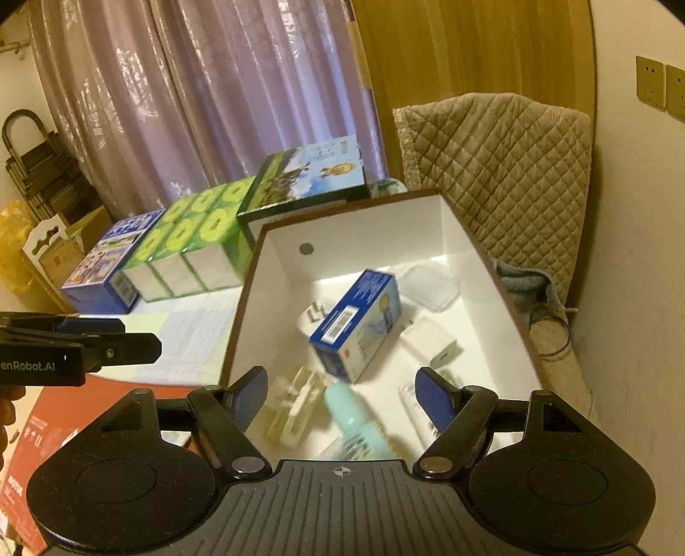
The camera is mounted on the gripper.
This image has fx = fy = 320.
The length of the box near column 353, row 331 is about 13cm.
